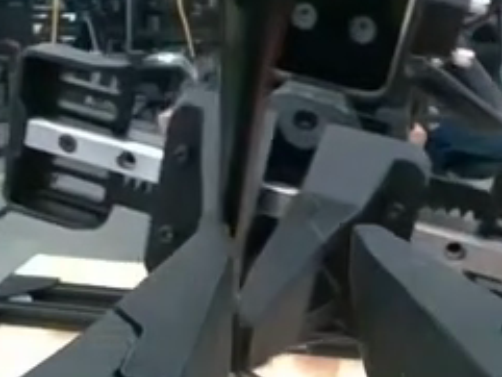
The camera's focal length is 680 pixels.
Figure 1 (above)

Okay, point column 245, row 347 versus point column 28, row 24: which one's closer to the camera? point column 245, row 347
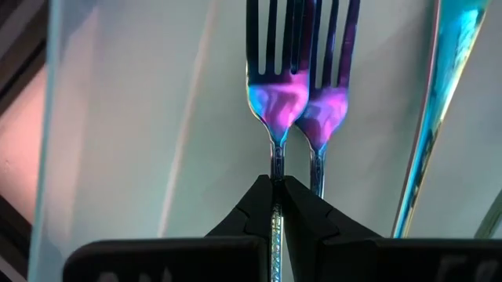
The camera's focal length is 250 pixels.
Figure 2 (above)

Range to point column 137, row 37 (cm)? 10.8 centimetres
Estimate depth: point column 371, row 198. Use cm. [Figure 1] 16.9 centimetres
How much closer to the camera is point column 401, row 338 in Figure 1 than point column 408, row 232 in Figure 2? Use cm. 3.0 centimetres
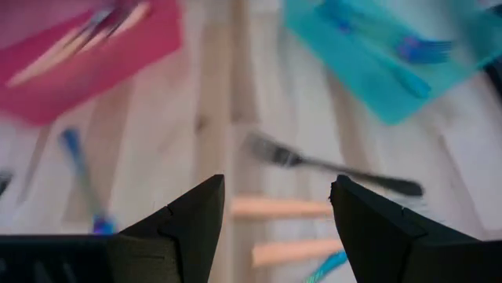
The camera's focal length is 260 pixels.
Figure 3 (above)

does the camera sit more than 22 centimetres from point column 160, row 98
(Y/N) Y
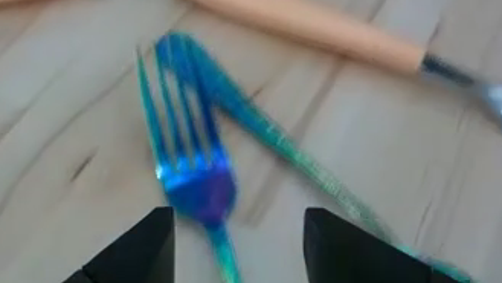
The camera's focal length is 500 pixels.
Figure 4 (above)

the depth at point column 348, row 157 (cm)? 18.1 centimetres
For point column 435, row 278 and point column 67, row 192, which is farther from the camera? point column 67, row 192
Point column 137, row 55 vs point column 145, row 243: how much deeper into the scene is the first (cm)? 11.9 centimetres
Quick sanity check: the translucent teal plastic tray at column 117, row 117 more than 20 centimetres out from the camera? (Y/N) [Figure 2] N
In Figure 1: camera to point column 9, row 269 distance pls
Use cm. 279.7 centimetres
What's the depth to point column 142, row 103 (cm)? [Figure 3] 32.8 centimetres
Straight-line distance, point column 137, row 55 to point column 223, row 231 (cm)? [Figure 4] 8.6 centimetres
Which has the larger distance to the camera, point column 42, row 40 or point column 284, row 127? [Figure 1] point column 42, row 40
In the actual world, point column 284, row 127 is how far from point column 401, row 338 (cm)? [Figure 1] 12.2 centimetres
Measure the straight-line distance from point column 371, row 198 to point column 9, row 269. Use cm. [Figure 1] 284.4 centimetres
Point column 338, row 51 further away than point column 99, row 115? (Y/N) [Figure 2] N
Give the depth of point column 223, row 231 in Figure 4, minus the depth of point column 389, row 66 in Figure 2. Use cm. 6.2 centimetres
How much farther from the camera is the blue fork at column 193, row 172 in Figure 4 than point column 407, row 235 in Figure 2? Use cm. 5.5 centimetres
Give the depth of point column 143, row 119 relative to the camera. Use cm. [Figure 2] 11.7 centimetres
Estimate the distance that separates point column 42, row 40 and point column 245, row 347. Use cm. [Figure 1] 399.4 centimetres
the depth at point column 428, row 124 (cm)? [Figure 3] 31.8 centimetres
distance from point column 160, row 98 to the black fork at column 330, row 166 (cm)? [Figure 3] 23.0 centimetres
